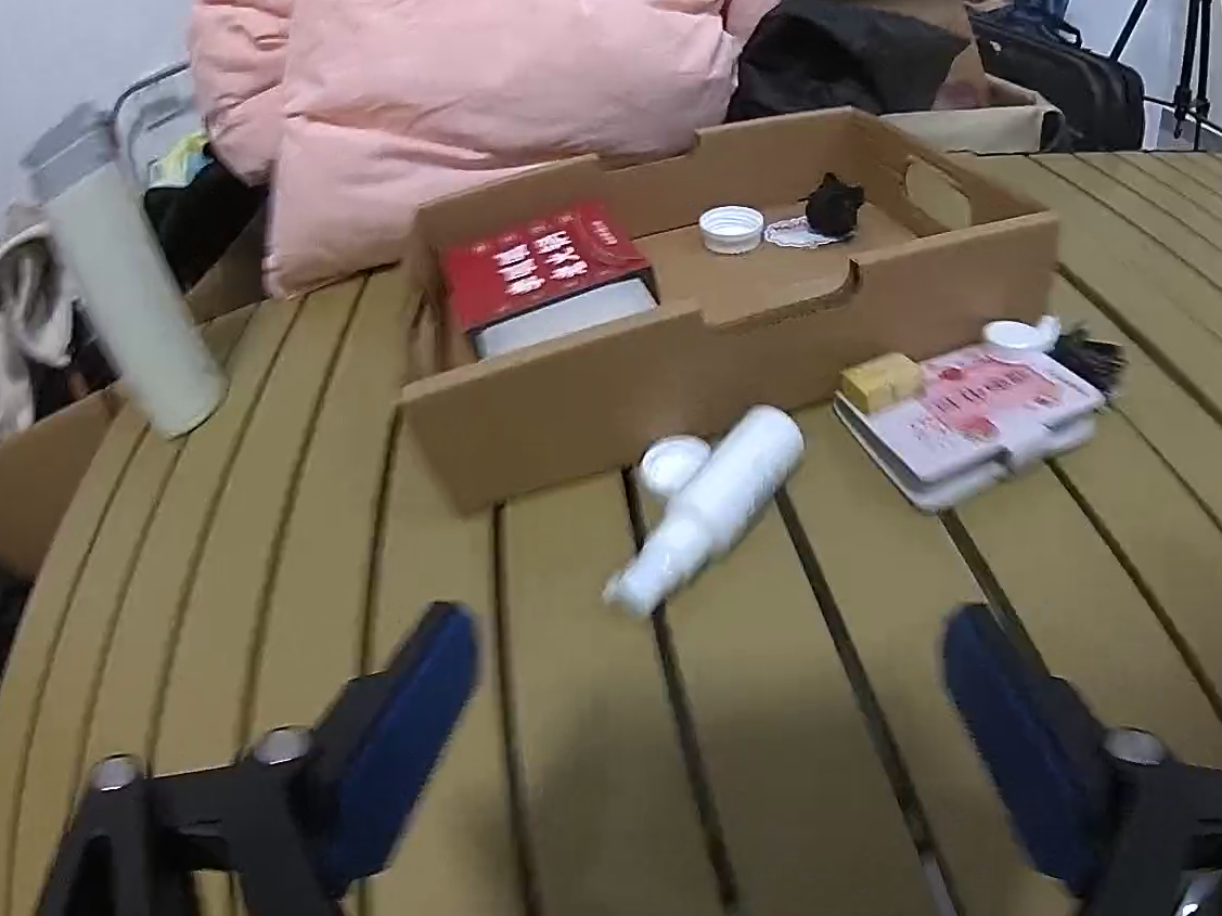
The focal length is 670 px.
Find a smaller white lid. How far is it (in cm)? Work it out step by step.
Position in the image: (672, 460)
Opposite edges: (644, 488), (695, 437)
Size in pixels = sqrt((695 - 644)^2 + (488 - 437)^2) = 72 px
True size: about 3.1 cm
Distance from the camera = focal length * true size / size in pixels = 670 * 3.1 / 72 = 28.8 cm
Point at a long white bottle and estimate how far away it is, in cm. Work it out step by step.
Position in the image: (757, 455)
Opposite edges: (677, 491), (734, 542)
Size in pixels = sqrt((734 - 677)^2 + (542 - 491)^2) = 76 px
True size: about 2.7 cm
Distance from the camera = focal length * true size / size in pixels = 670 * 2.7 / 76 = 23.8 cm
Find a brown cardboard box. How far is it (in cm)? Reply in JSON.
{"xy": [763, 327], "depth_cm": 26.5}
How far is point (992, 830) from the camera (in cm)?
16.0
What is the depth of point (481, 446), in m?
0.254
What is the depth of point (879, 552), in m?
0.243
